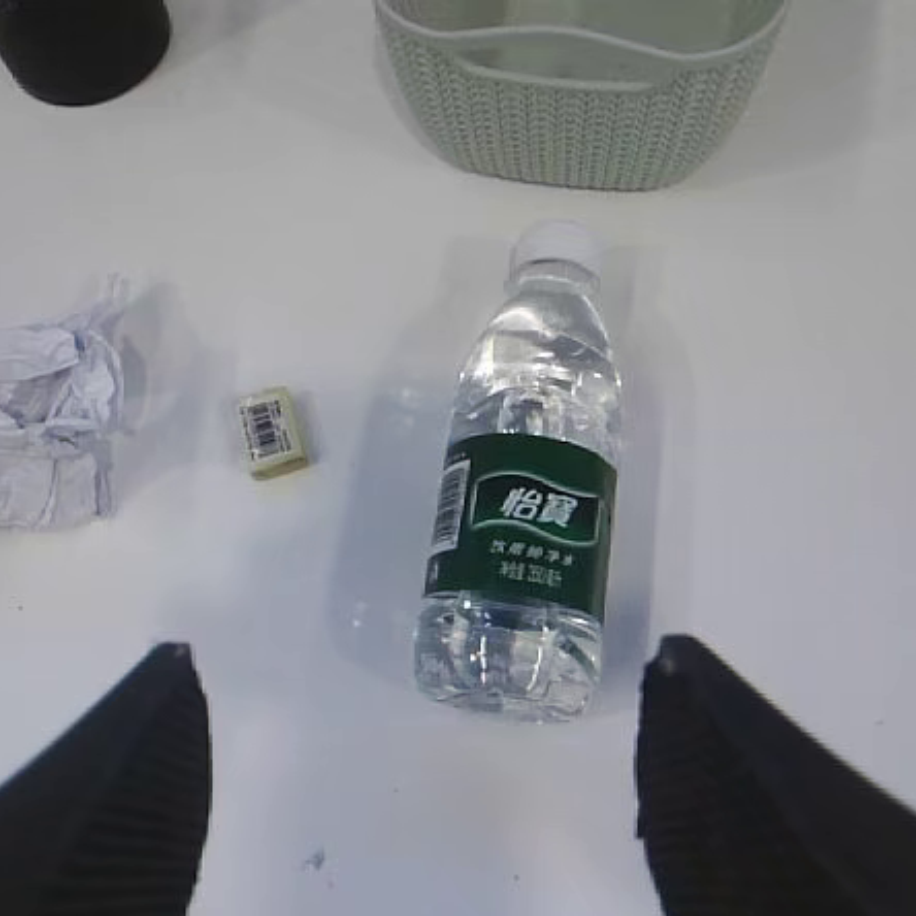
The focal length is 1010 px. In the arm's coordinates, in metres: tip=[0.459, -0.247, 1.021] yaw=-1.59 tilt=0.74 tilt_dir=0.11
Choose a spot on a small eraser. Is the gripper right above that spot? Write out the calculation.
Small eraser: at (267, 413)
Where the gripper would land: (484, 735)
Gap right in the picture ≈ -0.079 m
Gap up in the picture ≈ 0.121 m
Picture right, in the arm's axes = (cos(yaw), sin(yaw)) = (cos(-1.59), sin(-1.59)) = (-0.019, -1.000)
Picture up, in the arm's axes = (-sin(yaw), cos(yaw)) = (1.000, -0.019)
Move = gap right × picture right + gap up × picture up = -0.079 × (-0.019, -1.000) + 0.121 × (1.000, -0.019) = (0.123, 0.077) m
Goal = tip + move = (0.459, -0.247) + (0.123, 0.077) = (0.582, -0.170) m
Distance to move = √(0.123² + 0.077²) = 0.145 m
Lined up (within 0.02 m)? 0.145 ≥ 0.02, so no
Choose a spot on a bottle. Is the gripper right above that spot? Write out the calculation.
Bottle: at (510, 644)
Where the gripper would land: (484, 735)
Gap right in the picture ≈ 0.011 m
Gap up in the picture ≈ 0.024 m
Picture right, in the arm's axes = (cos(yaw), sin(yaw)) = (cos(-1.59), sin(-1.59)) = (-0.019, -1.000)
Picture up, in the arm's axes = (-sin(yaw), cos(yaw)) = (1.000, -0.019)
Move = gap right × picture right + gap up × picture up = 0.011 × (-0.019, -1.000) + 0.024 × (1.000, -0.019) = (0.024, -0.011) m
Goal = tip + move = (0.459, -0.247) + (0.024, -0.011) = (0.483, -0.258) m
Distance to move = √(0.024² + (-0.011)²) = 0.026 m
Lined up (within 0.02 m)? 0.026 ≥ 0.02, so no
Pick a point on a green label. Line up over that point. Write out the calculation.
Green label: at (525, 520)
Where the gripper would land: (484, 735)
Gap right in the picture ≈ 0.017 m
Gap up in the picture ≈ 0.062 m
Picture right, in the arm's axes = (cos(yaw), sin(yaw)) = (cos(-1.59), sin(-1.59)) = (-0.019, -1.000)
Picture up, in the arm's axes = (-sin(yaw), cos(yaw)) = (1.000, -0.019)
Move = gap right × picture right + gap up × picture up = 0.017 × (-0.019, -1.000) + 0.062 × (1.000, -0.019) = (0.062, -0.018) m
Goal = tip + move = (0.459, -0.247) + (0.062, -0.018) = (0.521, -0.265) m
Distance to move = √(0.062² + (-0.018)²) = 0.065 m
Already lined up (within 0.02 m)? 0.065 ≥ 0.02, so no
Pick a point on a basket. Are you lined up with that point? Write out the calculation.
Basket: at (582, 93)
Where the gripper would land: (484, 735)
Gap right in the picture ≈ 0.044 m
Gap up in the picture ≈ 0.216 m
Picture right, in the arm's axes = (cos(yaw), sin(yaw)) = (cos(-1.59), sin(-1.59)) = (-0.019, -1.000)
Picture up, in the arm's axes = (-sin(yaw), cos(yaw)) = (1.000, -0.019)
Move = gap right × picture right + gap up × picture up = 0.044 × (-0.019, -1.000) + 0.216 × (1.000, -0.019) = (0.215, -0.048) m
Goal = tip + move = (0.459, -0.247) + (0.215, -0.048) = (0.674, -0.295) m
Distance to move = √(0.215² + (-0.048)²) = 0.220 m
Lined up (within 0.02 m)? 0.220 ≥ 0.02, so no
